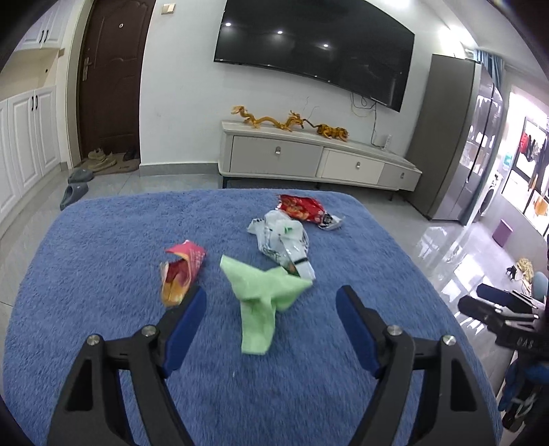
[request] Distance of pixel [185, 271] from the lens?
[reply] about 7.4 in
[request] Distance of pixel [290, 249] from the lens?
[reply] about 8.8 in
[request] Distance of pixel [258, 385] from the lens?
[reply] about 5.2 in
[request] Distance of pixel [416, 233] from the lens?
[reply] about 53.8 in
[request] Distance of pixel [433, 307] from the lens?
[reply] about 8.4 in
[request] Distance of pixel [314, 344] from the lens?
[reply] about 6.6 in
